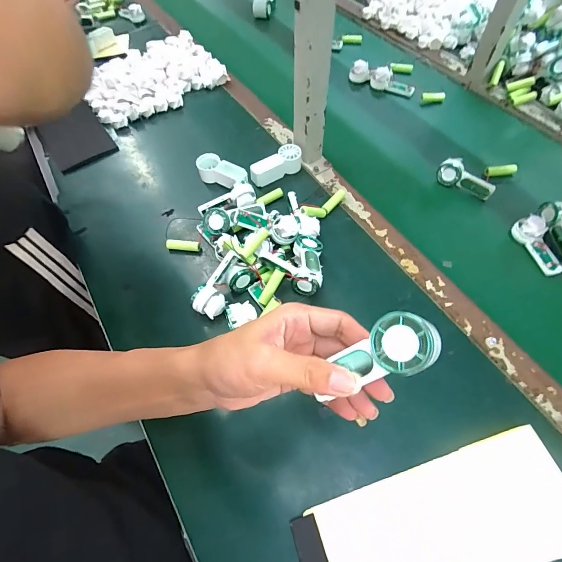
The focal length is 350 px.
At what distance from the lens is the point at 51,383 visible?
0.32 meters

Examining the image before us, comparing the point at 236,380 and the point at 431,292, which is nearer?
the point at 236,380

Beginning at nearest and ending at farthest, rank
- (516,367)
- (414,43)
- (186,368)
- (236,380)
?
(236,380), (186,368), (516,367), (414,43)

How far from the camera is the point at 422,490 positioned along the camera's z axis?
1.199 ft

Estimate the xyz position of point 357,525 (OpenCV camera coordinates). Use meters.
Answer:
(0.078, 0.249, 0.353)

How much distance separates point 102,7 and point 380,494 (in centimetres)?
143.2

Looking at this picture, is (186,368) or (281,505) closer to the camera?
(186,368)

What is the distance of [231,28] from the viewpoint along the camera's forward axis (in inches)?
43.90

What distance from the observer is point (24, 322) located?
1.622ft

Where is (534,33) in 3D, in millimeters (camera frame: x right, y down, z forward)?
(506, -495, 690)

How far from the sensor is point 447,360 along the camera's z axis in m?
0.43

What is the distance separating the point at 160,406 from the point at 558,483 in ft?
1.32

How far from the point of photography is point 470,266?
0.59 m

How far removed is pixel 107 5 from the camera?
3.531ft

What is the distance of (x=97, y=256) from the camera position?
1.800ft

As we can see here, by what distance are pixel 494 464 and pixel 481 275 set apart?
1.010 ft

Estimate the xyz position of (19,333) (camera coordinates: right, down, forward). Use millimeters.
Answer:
(-376, 76, 497)

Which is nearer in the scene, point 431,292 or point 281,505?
point 281,505

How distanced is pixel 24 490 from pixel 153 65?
0.86m

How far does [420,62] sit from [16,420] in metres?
1.00

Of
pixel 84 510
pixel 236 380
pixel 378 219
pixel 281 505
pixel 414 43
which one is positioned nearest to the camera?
pixel 236 380

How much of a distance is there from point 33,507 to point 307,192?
0.52 meters

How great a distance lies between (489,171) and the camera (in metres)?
0.62
